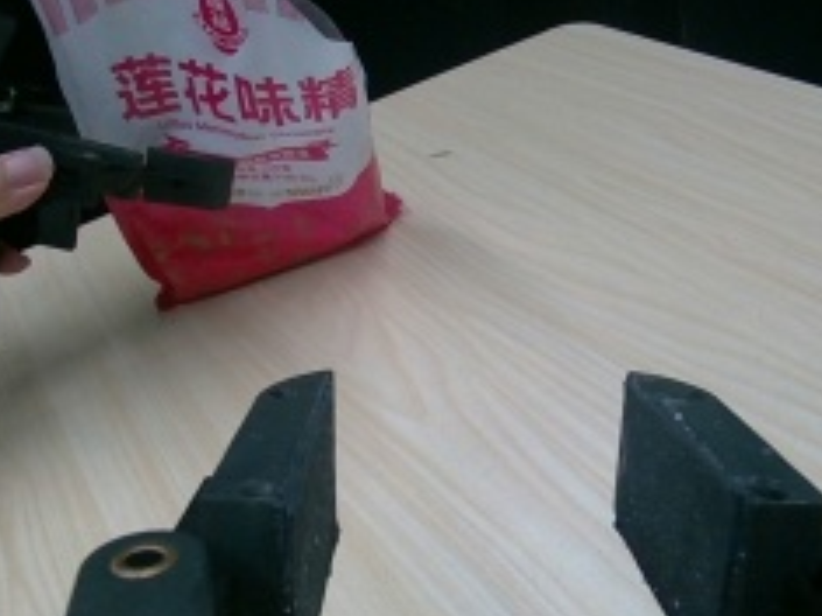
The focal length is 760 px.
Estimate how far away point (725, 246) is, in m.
0.38
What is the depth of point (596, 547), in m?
0.27
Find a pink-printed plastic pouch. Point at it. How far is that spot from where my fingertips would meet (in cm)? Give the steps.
Where the fingertips would meet: pixel (475, 428), depth: about 11.2 cm
Pink-printed plastic pouch: pixel (208, 64), depth: about 32.3 cm
Ahead = object depth - fingertip depth = 32.3 - 11.2 = 21.1 cm
Right of the fingertips: about -9.7 cm
Down from the fingertips: about -14.3 cm
Distance = sqrt(ahead^2 + right^2 + down^2) = sqrt(21.1^2 + (-9.7)^2 + (-14.3)^2) = 27.3 cm
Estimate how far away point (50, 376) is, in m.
0.38
